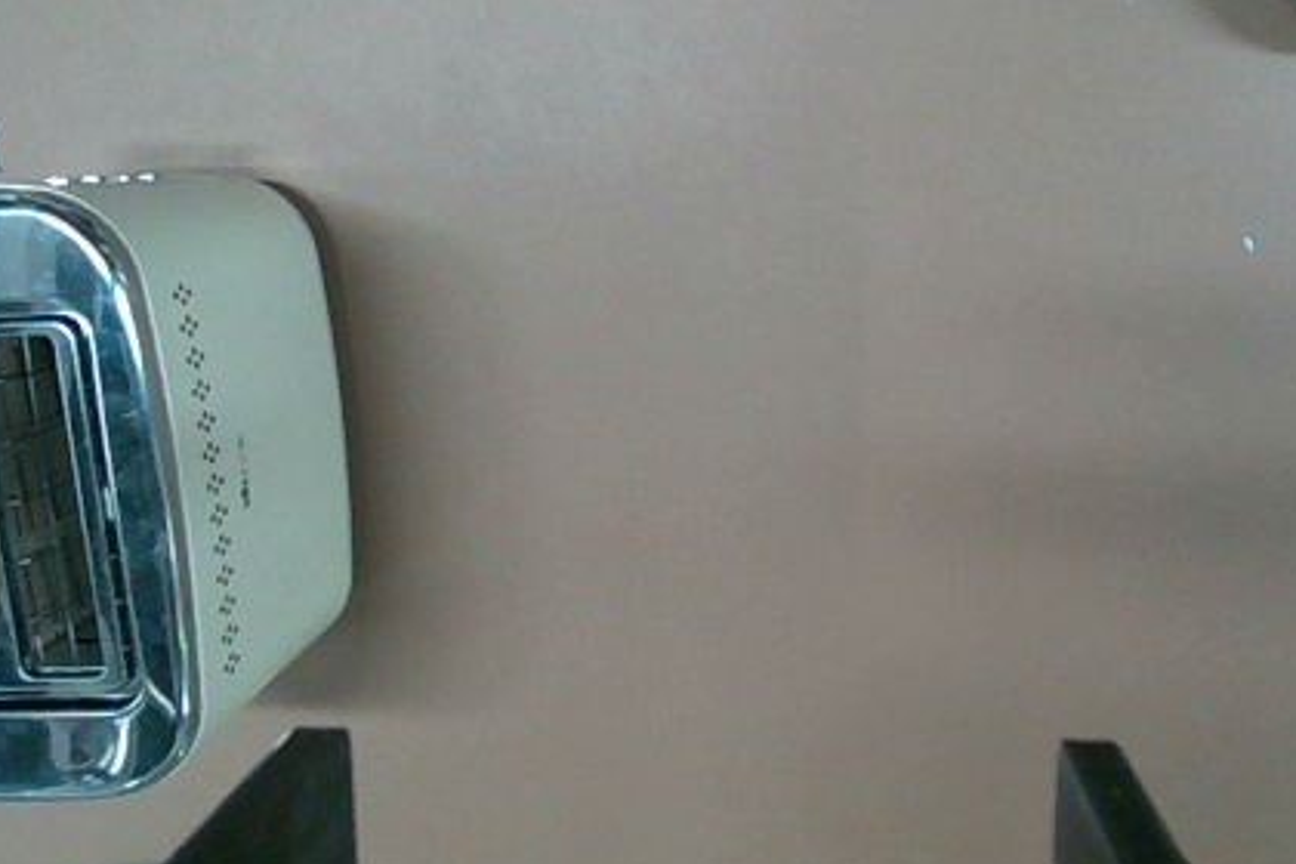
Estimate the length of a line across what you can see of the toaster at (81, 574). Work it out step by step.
True size ≈ 24.8 cm
Opposite edges: (42, 183), (103, 794)
Size in pixels = √((103 − 42)² + (794 − 183)²) = 614 px
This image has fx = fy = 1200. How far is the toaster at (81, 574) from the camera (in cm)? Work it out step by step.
Distance from the camera = focal length × true size / size in pixels = 1200 × 24.8 / 614 = 48.5 cm
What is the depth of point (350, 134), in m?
0.61
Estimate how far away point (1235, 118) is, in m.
0.58
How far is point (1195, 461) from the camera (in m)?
0.61
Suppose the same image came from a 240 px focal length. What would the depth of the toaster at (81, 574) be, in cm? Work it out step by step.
Distance from the camera = focal length × true size / size in pixels = 240 × 24.8 / 614 = 9.7 cm
